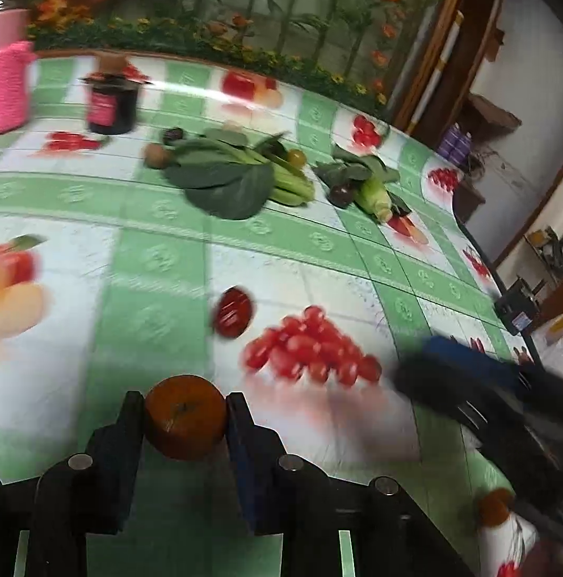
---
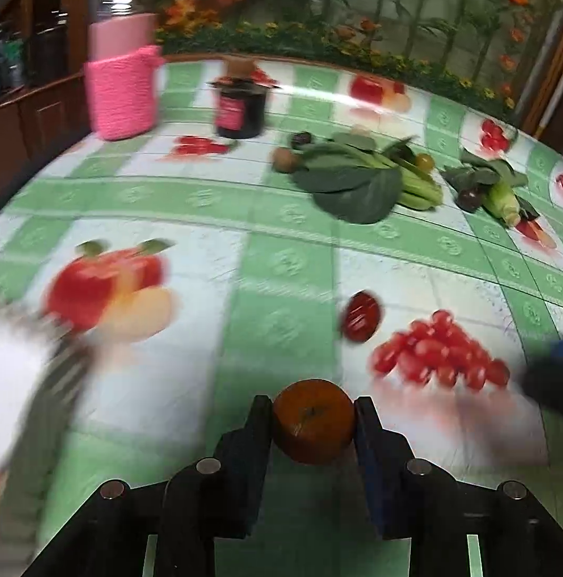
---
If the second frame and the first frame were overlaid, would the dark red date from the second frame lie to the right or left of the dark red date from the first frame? right
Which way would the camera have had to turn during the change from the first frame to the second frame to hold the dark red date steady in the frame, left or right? right
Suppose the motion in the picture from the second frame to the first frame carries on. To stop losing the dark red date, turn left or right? left
